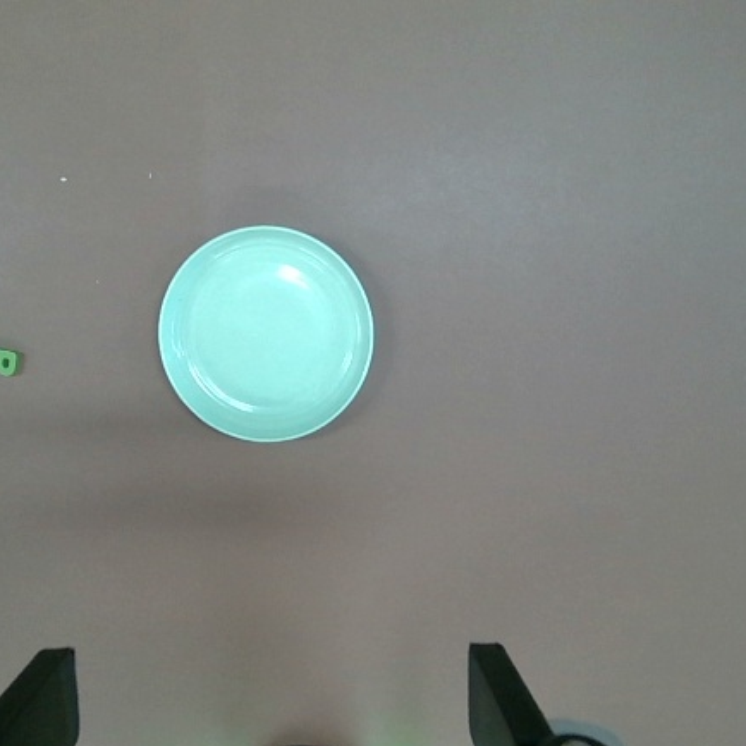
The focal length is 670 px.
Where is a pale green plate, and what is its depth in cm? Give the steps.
Pixel: (265, 336)
Edge pixels: (266, 226), (266, 442)
Size in pixels = 442 - 226 = 216 px
Actual size ~ 19.9 cm
Depth = focal length * actual size / size in pixels = 670 * 19.9 / 216 = 61.7 cm
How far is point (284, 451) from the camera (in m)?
0.657
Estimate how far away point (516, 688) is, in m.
0.123
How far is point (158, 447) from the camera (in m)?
0.661
